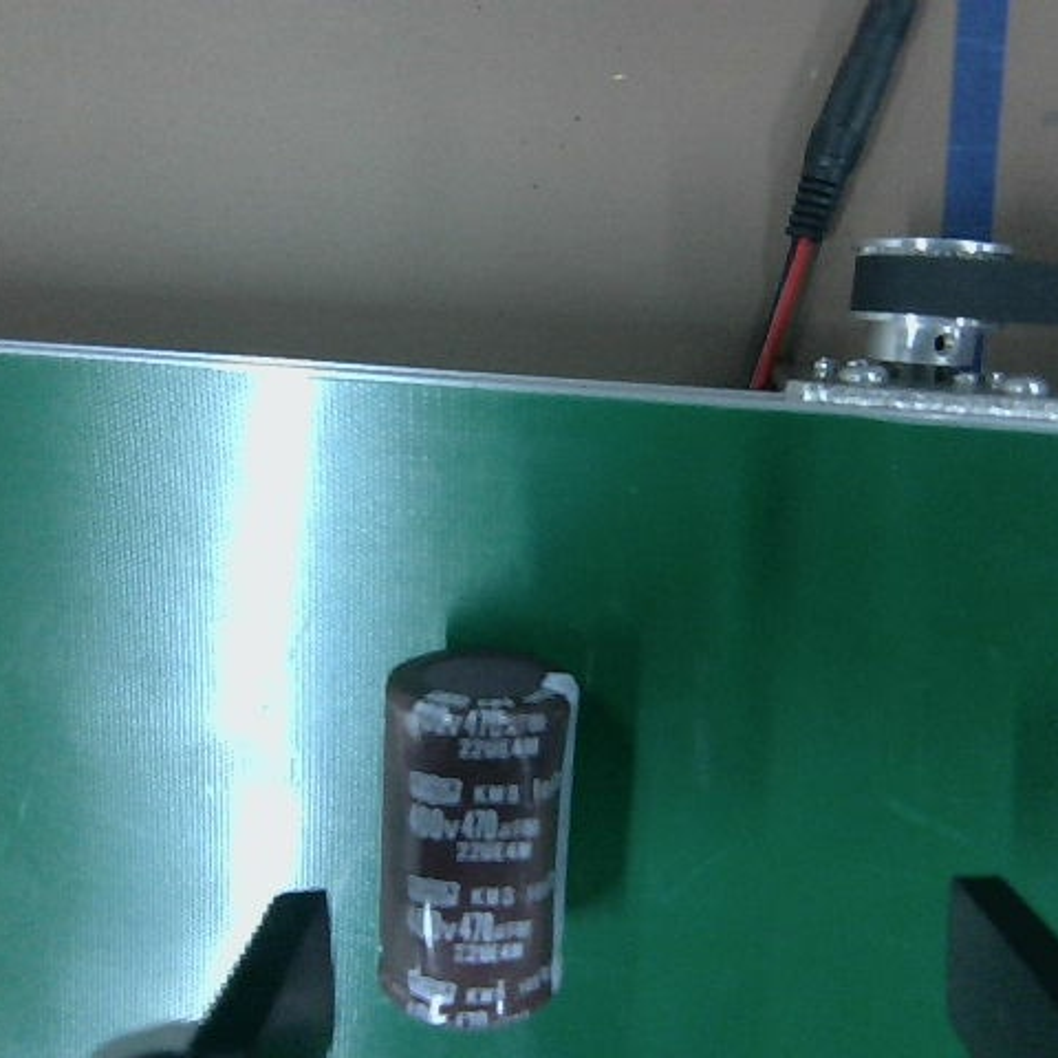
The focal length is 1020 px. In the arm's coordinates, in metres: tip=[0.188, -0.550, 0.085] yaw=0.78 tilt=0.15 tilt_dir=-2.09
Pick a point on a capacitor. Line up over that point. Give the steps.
Capacitor: pixel (479, 834)
Spot straight below the gripper: (641, 852)
Gap right in the image ≈ -0.023 m
Gap up in the image ≈ 0.014 m
Image right, in the arm's axes = (cos(yaw), sin(yaw)) = (cos(0.78), sin(0.78)) = (0.711, 0.703)
Image up, in the arm's axes = (-sin(yaw), cos(yaw)) = (-0.703, 0.711)
Move = gap right × image right + gap up × image up = -0.023 × (0.711, 0.703) + 0.014 × (-0.703, 0.711) = (-0.026, -0.006) m
New position = tip + move = (0.188, -0.550) + (-0.026, -0.006) = (0.162, -0.556) m
Distance to move = √((-0.026)² + (-0.006)²) = 0.027 m
Lined up before the move (within 0.02 m)? 0.027 ≥ 0.02, so no
